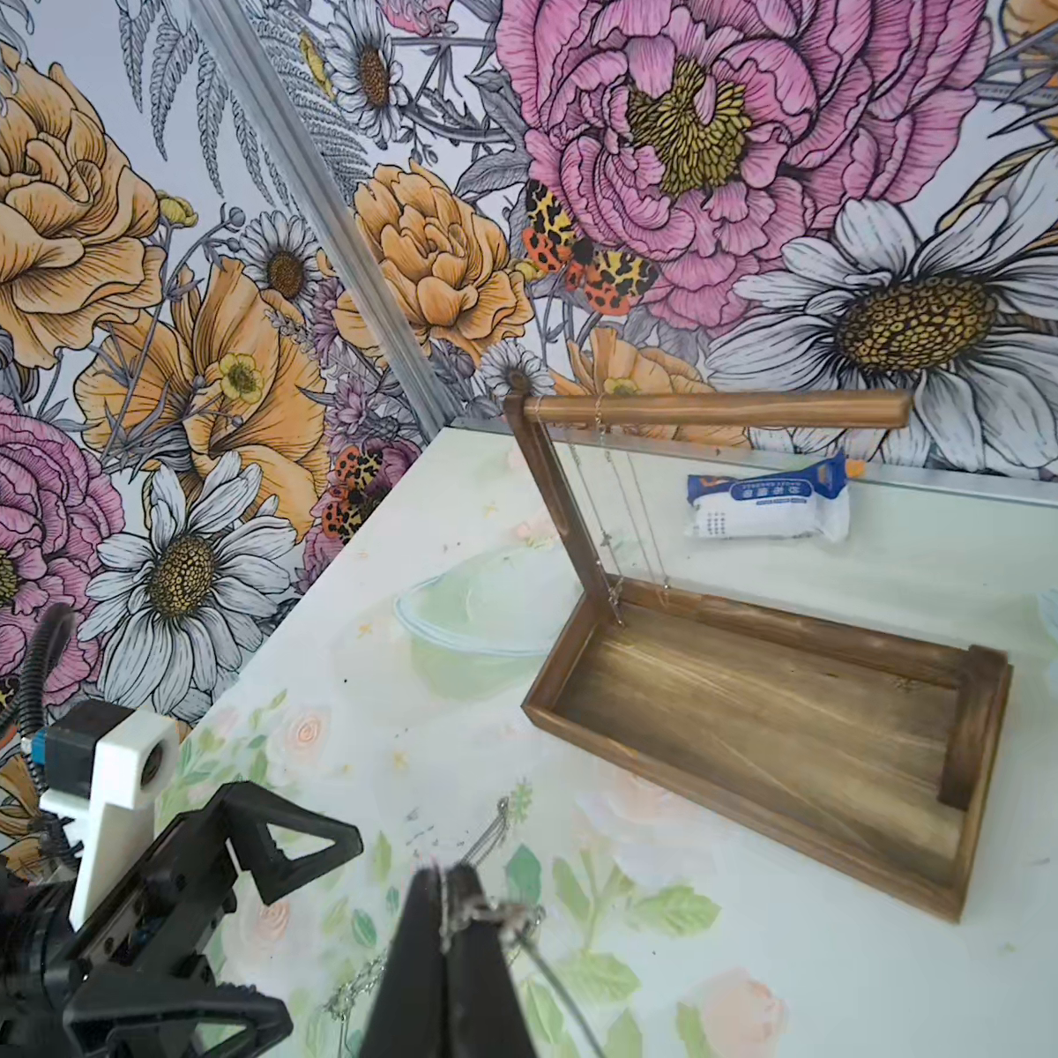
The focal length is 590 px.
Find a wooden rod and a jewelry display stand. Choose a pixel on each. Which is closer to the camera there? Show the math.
Wooden rod: pixel (630, 413), depth: about 37.1 cm
Jewelry display stand: pixel (824, 729), depth: about 43.4 cm
Compare the depths: 37.1 < 43.4
Answer: wooden rod
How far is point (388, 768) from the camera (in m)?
0.595
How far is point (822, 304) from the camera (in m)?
0.498
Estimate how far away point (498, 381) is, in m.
0.860
